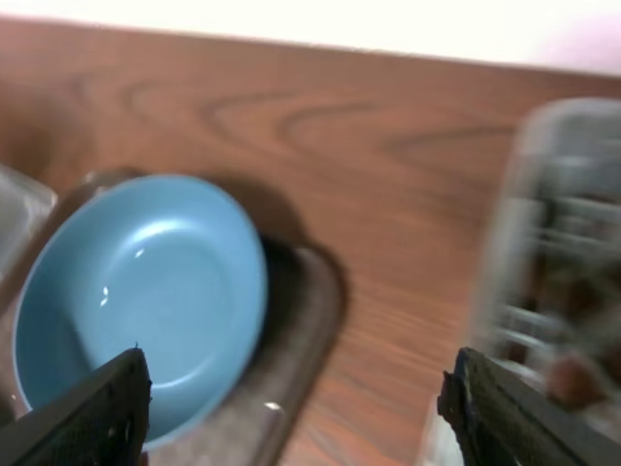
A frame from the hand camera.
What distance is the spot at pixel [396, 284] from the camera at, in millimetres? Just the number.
310
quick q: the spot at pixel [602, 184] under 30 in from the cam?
yes
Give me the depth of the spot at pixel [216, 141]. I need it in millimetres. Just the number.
400
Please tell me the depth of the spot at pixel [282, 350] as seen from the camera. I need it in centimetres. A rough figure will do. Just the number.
31
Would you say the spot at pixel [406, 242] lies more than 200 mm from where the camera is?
yes
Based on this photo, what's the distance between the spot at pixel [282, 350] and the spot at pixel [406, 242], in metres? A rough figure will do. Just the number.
0.12
